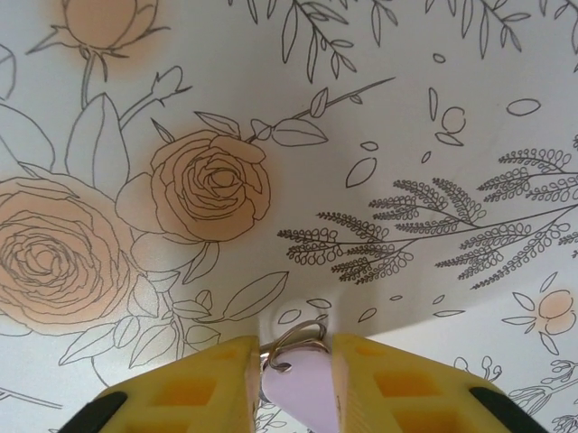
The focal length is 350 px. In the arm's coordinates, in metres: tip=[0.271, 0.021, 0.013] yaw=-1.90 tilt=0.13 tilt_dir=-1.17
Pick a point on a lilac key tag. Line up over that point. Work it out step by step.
Lilac key tag: at (298, 383)
Where the gripper would land: (294, 342)
Error right in the picture: about 0.000 m
Error up in the picture: about -0.017 m
Picture right, in the arm's axes = (cos(yaw), sin(yaw)) = (cos(-1.90), sin(-1.90)) = (-0.323, -0.946)
Picture up, in the arm's axes = (-sin(yaw), cos(yaw)) = (0.946, -0.323)
Move = error right * picture right + error up * picture up = 0.000 * (-0.323, -0.946) + (-0.017) * (0.946, -0.323) = (-0.016, 0.005) m
New position = tip + move = (0.271, 0.021) + (-0.016, 0.005) = (0.255, 0.026) m
Length of the move = sqrt((-0.016)^2 + 0.005^2) = 0.017 m
Lined up before the move (within 0.02 m)? 0.017 < 0.02, so yes
